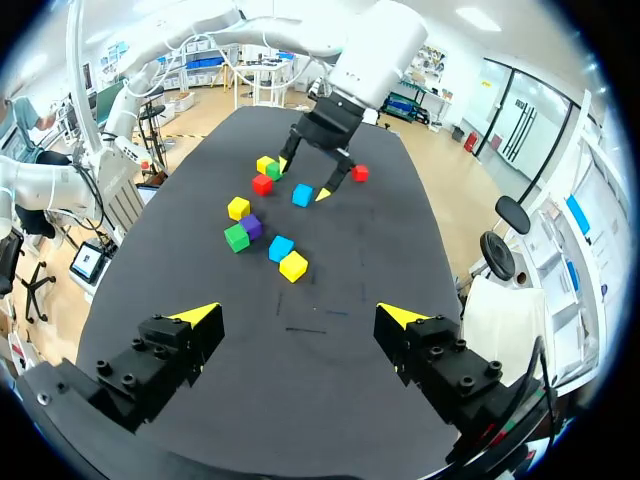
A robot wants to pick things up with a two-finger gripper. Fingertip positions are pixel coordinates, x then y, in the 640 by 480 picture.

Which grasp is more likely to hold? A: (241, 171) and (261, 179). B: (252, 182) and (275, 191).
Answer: B

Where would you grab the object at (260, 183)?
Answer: [[250, 182], [275, 193]]

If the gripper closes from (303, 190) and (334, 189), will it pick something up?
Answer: No

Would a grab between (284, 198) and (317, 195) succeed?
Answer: Yes

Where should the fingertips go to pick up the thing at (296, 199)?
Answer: [[290, 194], [314, 203]]

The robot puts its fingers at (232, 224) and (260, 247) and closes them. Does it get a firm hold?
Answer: Yes

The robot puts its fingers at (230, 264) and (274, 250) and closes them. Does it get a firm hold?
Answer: No

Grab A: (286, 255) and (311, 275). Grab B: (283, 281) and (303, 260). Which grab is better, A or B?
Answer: B

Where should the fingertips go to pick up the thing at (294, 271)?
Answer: [[275, 286], [307, 254]]

